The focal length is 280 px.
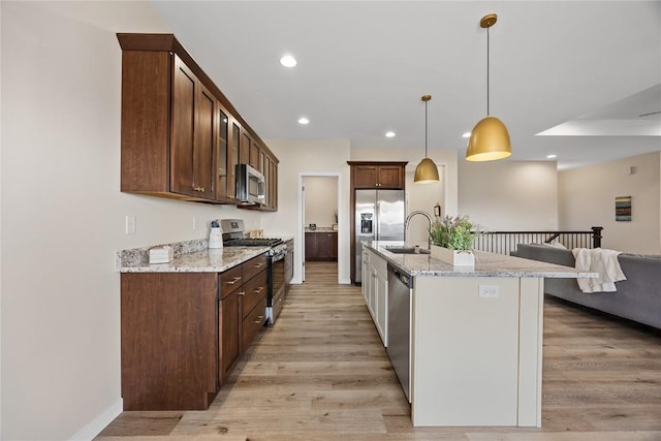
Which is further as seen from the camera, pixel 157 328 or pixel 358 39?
pixel 358 39

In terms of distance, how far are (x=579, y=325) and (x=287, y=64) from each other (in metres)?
4.28

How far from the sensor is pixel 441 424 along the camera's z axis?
1650 mm

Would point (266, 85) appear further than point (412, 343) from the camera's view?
Yes

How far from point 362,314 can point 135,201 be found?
2.76 metres

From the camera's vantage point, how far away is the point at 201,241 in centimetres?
287

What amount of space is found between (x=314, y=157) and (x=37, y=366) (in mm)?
4556

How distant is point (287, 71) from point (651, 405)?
12.6 feet

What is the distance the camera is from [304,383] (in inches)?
82.0

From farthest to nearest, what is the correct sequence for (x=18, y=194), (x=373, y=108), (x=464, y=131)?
(x=464, y=131)
(x=373, y=108)
(x=18, y=194)

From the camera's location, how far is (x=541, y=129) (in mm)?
4637

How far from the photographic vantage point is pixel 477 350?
165 cm

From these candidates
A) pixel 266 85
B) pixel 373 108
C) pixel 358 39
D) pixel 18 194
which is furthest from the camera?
pixel 373 108

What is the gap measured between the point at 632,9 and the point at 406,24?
5.16 feet

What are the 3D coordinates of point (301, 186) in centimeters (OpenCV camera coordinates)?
(-56, -65, 529)

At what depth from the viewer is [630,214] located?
685 centimetres

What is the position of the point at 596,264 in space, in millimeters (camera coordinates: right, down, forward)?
(3070, 513, 3211)

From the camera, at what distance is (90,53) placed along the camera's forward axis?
156cm

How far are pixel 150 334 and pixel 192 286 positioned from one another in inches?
15.6

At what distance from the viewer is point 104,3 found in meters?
1.65

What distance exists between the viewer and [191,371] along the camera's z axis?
5.78 ft

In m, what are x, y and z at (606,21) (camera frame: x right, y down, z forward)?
(2.07, -1.49, 2.08)
